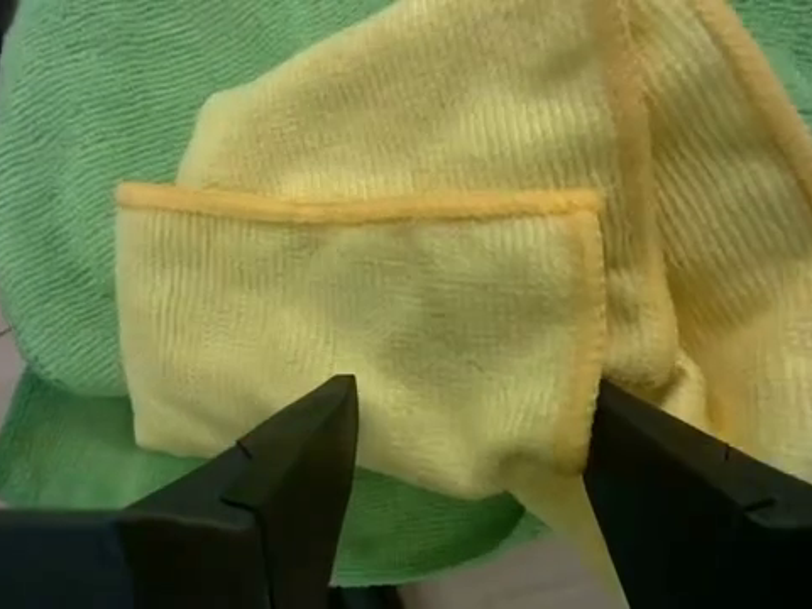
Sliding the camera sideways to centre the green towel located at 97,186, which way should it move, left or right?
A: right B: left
B: left

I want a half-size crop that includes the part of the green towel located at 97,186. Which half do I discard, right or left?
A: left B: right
B: right

